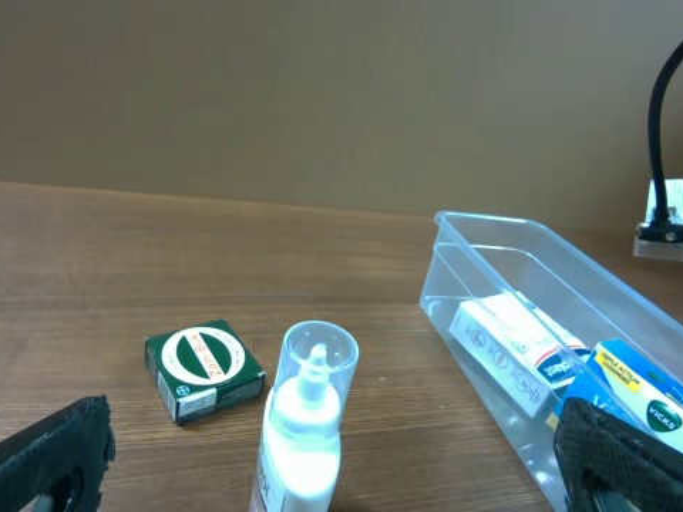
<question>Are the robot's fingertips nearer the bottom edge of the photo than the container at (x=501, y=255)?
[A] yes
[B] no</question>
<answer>A</answer>
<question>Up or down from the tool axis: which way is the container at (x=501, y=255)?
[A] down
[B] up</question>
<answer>A</answer>
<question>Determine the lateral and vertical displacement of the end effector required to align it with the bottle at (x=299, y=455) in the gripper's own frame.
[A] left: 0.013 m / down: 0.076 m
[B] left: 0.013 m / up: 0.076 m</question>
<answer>A</answer>
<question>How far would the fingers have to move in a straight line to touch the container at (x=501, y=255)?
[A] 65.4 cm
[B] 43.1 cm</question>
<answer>B</answer>
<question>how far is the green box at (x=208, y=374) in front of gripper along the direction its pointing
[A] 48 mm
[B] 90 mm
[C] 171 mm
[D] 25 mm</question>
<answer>C</answer>
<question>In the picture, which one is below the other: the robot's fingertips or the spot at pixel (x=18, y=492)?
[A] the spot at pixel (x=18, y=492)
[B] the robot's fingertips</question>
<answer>A</answer>
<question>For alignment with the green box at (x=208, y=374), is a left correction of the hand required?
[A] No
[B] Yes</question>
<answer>B</answer>
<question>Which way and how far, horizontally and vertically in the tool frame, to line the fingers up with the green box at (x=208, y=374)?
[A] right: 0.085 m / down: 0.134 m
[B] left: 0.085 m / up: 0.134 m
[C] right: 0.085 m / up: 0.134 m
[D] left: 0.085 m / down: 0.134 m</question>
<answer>D</answer>
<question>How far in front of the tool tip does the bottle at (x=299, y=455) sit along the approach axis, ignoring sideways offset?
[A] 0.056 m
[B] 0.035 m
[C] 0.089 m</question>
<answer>A</answer>
